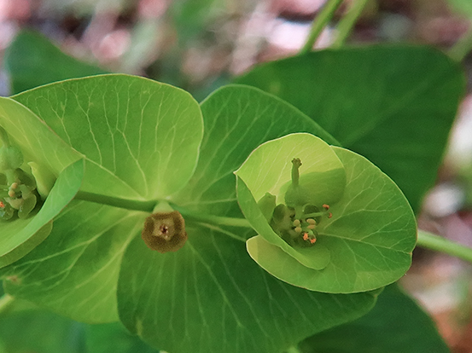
Q: depth from camera for the dark green leaf in background at <375, 103>
Answer in millimeters. Return JSON.
A: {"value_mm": 56}
Q: the depth at the round green leaf at <220, 302>? Answer in millimeters. Return JSON.
A: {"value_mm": 45}
Q: What depth would a depth sensor at the camera report for the brown capsule? Answer in millimeters. Return JSON.
A: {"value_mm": 41}
Q: At what distance from the camera does the spot at <199, 342> appear? Answer in millimeters. Return JSON.
A: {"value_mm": 44}
Q: Estimate how far from the lens the spot at <425, 159> is. Answer in millimeters. Return JSON.
A: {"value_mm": 57}
